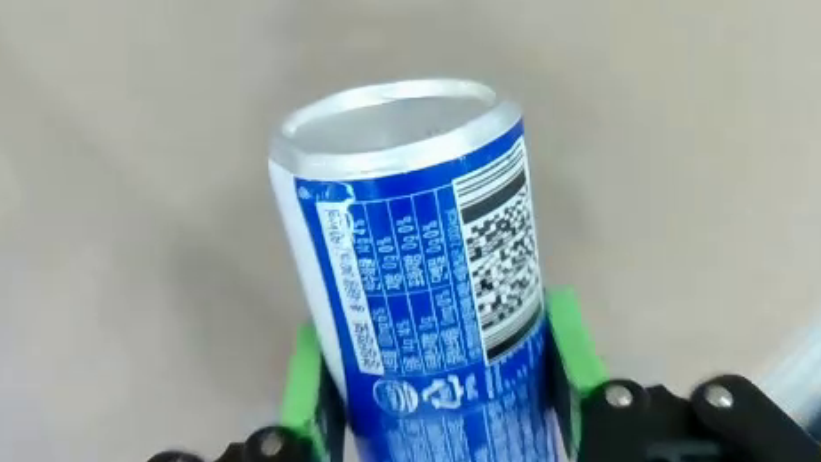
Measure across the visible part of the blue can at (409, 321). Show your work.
Physical size ≈ 4.3 cm
Endpoints: (318, 332), (542, 306)
Size in pixels = sqrt((542 - 318)^2 + (332 - 306)^2) = 226 px
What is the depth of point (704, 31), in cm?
21.5
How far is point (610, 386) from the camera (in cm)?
10.4
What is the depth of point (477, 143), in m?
0.106
